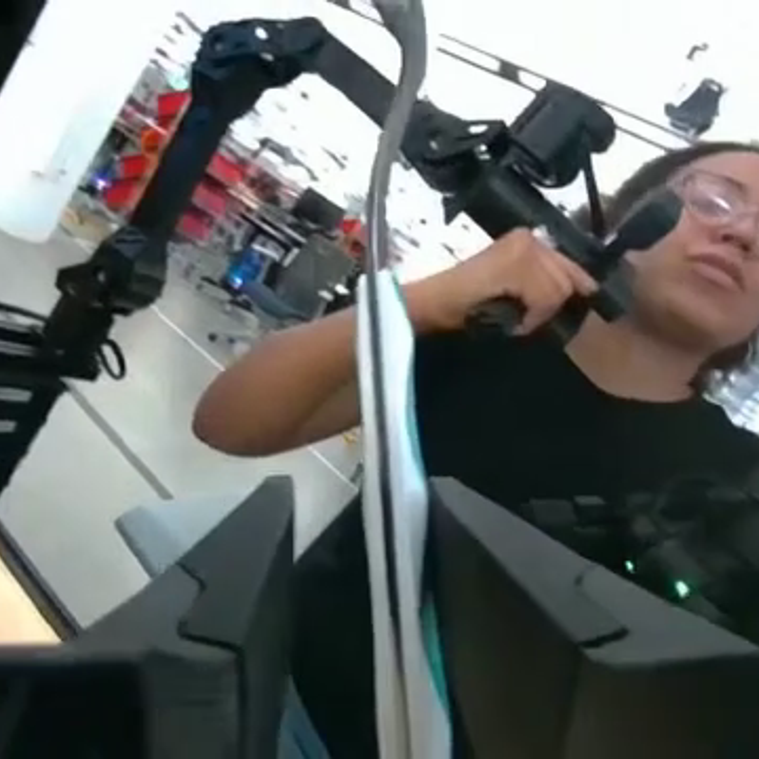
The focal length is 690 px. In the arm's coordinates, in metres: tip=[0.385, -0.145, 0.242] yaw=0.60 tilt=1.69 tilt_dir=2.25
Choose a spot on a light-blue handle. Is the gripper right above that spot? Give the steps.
Light-blue handle: pixel (414, 536)
Going straight down, the gripper lands at: (362, 504)
Gap right in the image ≈ 0.006 m
Gap up in the image ≈ -0.011 m
Image right, in the arm's axes = (cos(yaw), sin(yaw)) = (cos(0.60), sin(0.60)) = (0.825, 0.565)
Image up, in the arm's axes = (-sin(yaw), cos(yaw)) = (-0.565, 0.825)
Move = gap right × image right + gap up × image up = 0.006 × (0.825, 0.565) + (-0.011) × (-0.565, 0.825) = (0.011, -0.006) m
New position = tip + move = (0.385, -0.145) + (0.011, -0.006) = (0.396, -0.151) m
Distance to move = √(0.011² + (-0.006)²) = 0.013 m
Lined up (within 0.02 m)? 0.013 < 0.02, so yes
